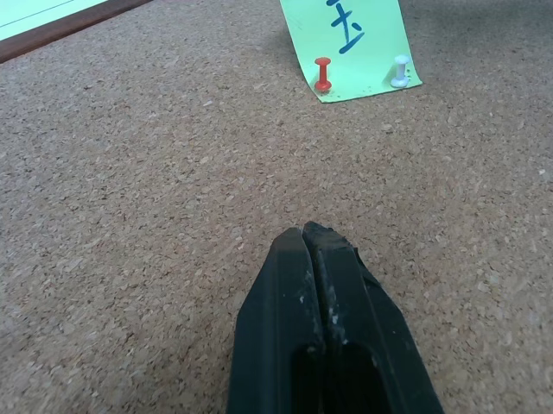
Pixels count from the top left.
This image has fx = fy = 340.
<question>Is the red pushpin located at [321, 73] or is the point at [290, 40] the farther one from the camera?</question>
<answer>the point at [290, 40]</answer>
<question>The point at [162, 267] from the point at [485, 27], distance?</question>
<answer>0.221 m</answer>
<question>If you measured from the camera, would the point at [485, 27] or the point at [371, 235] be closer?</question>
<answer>the point at [371, 235]</answer>
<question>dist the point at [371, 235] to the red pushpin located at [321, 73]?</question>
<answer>0.081 m</answer>
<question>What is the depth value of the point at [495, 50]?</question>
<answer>0.177 m</answer>
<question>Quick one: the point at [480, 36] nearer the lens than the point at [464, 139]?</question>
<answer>no</answer>
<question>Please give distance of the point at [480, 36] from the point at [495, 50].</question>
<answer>0.016 m</answer>
